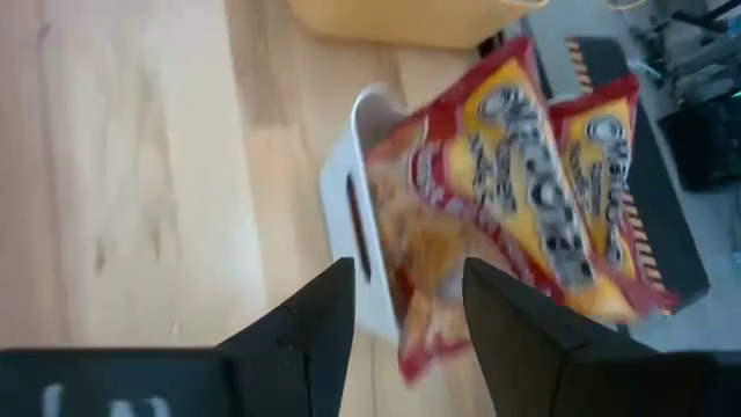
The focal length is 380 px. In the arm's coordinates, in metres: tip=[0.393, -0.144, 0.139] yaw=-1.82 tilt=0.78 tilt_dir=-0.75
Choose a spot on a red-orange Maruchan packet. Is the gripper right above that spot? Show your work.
Red-orange Maruchan packet: pixel (593, 121)
Going straight down, the gripper lands at: (291, 303)
Error right in the picture ~ 0.167 m
Error up in the picture ~ 0.116 m
Picture right, in the arm's axes = (cos(yaw), sin(yaw)) = (cos(-1.82), sin(-1.82)) = (-0.247, -0.969)
Picture up, in the arm's axes = (-sin(yaw), cos(yaw)) = (0.969, -0.247)
Move = error right * picture right + error up * picture up = 0.167 * (-0.247, -0.969) + 0.116 * (0.969, -0.247) = (0.071, -0.190) m
Target = tip + move = (0.393, -0.144) + (0.071, -0.190) = (0.464, -0.334) m
Length of the move = sqrt(0.071**2 + (-0.190)**2) = 0.203 m
Lined up (within 0.02 m)? 0.203 >= 0.02, so no
